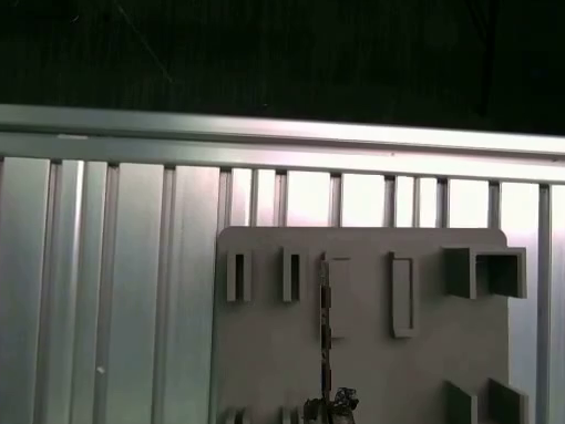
1. What's the depth to the tray at (423, 383)?
about 0.299 m
2. Let me check the distance from the tray at (423, 383) to point (177, 82).
about 1.001 m
3. how far away is point (411, 310) from the camera in this shot
about 0.293 m
4. What is the range offset of point (383, 38) behind point (1, 209)?
about 0.840 m
5. What's the range from the camera to point (534, 13)?
about 1.177 m
